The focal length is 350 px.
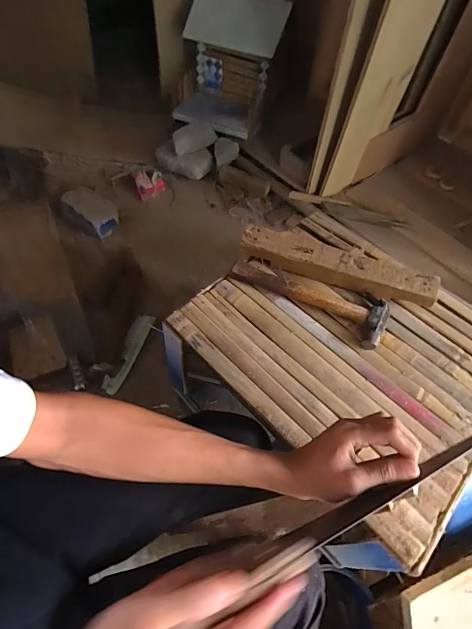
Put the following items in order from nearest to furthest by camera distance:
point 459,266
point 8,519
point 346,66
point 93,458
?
point 93,458 < point 8,519 < point 346,66 < point 459,266

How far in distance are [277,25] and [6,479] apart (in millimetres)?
1358

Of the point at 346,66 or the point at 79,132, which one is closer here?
the point at 346,66

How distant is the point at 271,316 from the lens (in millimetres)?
530

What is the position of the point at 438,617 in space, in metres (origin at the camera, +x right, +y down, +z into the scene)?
(0.286, 0.429, 0.500)

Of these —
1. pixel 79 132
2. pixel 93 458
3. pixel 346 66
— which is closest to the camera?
pixel 93 458

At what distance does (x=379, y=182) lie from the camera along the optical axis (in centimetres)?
127.2

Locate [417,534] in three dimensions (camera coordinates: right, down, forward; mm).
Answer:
(198, 240, 385)

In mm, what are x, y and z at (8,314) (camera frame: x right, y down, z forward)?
(-520, -1, 810)

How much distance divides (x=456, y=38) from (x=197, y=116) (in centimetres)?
86.6

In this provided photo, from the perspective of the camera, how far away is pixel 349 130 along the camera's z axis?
99.3 cm

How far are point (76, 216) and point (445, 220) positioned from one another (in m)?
1.229

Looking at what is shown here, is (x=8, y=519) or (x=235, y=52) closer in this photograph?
(x=8, y=519)

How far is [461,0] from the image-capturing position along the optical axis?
954 mm

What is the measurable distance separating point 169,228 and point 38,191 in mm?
564

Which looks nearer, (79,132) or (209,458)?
(209,458)

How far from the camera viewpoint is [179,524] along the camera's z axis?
433 millimetres

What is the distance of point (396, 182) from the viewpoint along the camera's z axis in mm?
1292

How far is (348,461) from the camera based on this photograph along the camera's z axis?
330 millimetres

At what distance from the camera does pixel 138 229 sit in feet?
3.709

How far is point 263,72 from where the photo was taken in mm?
1293

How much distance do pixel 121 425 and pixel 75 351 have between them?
0.589 meters

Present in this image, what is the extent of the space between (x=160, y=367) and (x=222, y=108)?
101.0cm
